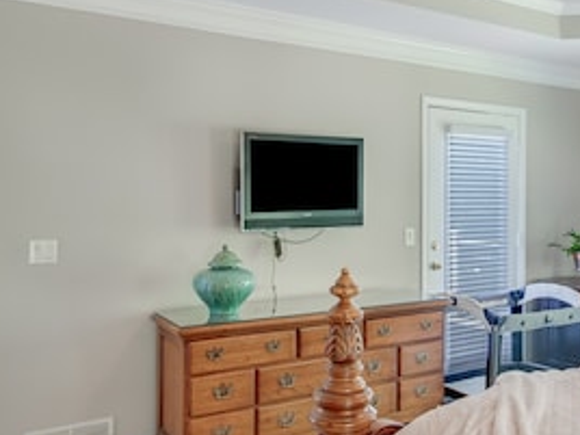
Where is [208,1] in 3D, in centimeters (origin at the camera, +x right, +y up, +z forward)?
(-42, 119, 373)

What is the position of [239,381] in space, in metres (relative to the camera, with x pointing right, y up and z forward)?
(-0.22, -0.81, 3.43)

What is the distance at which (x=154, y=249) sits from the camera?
12.4 feet

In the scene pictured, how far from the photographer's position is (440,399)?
401 cm

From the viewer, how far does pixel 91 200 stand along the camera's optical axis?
3636 mm

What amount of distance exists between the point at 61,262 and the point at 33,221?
0.24 meters

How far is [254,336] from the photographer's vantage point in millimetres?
3450

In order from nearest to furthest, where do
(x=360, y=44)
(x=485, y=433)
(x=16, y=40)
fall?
(x=485, y=433) < (x=16, y=40) < (x=360, y=44)

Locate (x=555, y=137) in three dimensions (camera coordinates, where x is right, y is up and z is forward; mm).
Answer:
(2169, 656, 5044)

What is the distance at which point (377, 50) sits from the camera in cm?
429

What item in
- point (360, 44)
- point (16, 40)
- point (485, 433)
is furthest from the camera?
point (360, 44)

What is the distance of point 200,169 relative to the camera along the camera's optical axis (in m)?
3.86

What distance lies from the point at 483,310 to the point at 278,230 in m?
1.34

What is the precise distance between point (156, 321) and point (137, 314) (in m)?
0.11

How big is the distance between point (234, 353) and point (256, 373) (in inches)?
6.5

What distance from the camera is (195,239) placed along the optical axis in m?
3.87

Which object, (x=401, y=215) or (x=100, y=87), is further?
(x=401, y=215)

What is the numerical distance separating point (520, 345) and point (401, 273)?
945 millimetres

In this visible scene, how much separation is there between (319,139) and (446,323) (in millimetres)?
1566

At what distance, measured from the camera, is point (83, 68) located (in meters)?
3.59

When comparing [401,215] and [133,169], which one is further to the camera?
[401,215]

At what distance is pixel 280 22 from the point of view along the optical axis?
3.95 metres
